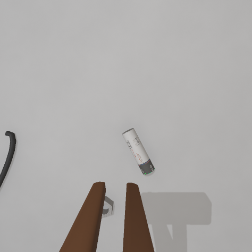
<question>What depth would a depth sensor at the camera report for the nut at pixel (x=110, y=205)?
A. 8.2 inches B. 3.9 inches</question>
<answer>A.</answer>
<question>Please determine how far apart the battery at pixel (x=138, y=151) and the nut at pixel (x=110, y=205) are.
A. 2.8 inches B. 1.4 inches</question>
<answer>A.</answer>
<question>What is the depth value of the surface at (x=208, y=162)?
A. 7.9 inches B. 4.4 inches C. 2.4 inches D. 14.4 inches</question>
<answer>A.</answer>
<question>Say the depth of the battery at pixel (x=138, y=151).
A. 3.7 inches B. 7.6 inches</question>
<answer>B.</answer>
<question>What is the depth value of the surface at (x=34, y=140)?
A. 18.4 inches B. 8.6 inches</question>
<answer>B.</answer>
<question>Quick one: depth of the surface at (x=35, y=229)?
A. 5.3 inches B. 9.3 inches C. 1.7 inches D. 3.0 inches</question>
<answer>B.</answer>
<question>From the camera, how far is the surface at (x=76, y=47)?
A. 2.8 inches B. 7.8 inches C. 4.7 inches</question>
<answer>B.</answer>
